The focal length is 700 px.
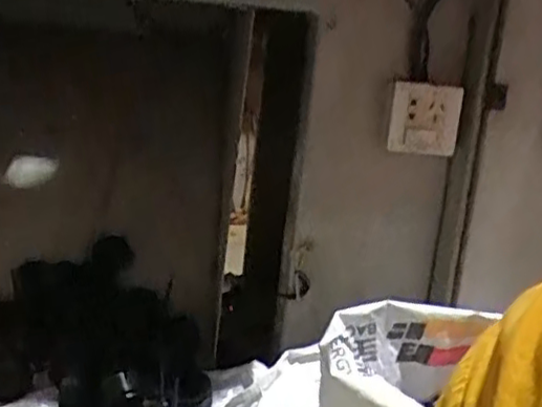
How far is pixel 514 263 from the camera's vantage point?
931 mm

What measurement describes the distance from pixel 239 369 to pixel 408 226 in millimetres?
370

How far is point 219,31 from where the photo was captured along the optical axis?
814mm

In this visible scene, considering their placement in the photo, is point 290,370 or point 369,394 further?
point 290,370

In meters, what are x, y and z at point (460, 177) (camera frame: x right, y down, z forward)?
(0.243, -0.033, 0.906)

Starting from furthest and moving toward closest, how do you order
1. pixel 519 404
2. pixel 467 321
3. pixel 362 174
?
pixel 362 174, pixel 467 321, pixel 519 404

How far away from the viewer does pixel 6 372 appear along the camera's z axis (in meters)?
0.936

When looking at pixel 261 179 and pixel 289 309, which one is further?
pixel 261 179

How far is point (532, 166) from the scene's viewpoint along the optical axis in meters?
0.895

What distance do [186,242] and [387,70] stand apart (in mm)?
455

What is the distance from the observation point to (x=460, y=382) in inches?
10.98

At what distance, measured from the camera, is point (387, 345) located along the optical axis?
32.56 inches

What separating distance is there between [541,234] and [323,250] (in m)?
0.290

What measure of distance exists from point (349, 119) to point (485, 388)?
73.1 centimetres

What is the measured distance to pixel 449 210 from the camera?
3.060ft

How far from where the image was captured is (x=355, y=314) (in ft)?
2.648

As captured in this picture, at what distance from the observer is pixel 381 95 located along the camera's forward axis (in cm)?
98.9

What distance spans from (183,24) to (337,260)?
18.14 inches

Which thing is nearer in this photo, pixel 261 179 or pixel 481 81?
pixel 481 81

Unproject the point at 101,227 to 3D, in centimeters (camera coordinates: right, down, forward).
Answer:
(-26.1, 3.6, 106.8)

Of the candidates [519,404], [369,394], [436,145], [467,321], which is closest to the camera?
[519,404]

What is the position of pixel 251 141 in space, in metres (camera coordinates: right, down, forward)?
(-0.029, -0.090, 1.011)

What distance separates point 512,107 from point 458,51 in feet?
0.330
